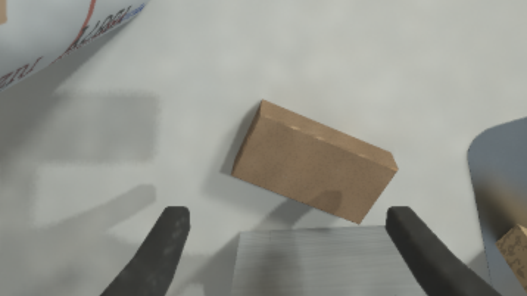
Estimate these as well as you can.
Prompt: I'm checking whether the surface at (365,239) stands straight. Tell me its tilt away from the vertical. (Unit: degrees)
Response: 0

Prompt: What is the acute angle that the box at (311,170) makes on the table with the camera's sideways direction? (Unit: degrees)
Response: 23

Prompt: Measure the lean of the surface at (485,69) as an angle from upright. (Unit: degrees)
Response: 90

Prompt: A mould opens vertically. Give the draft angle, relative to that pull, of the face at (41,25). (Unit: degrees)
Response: 0

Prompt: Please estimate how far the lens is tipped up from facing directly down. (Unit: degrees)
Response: 30

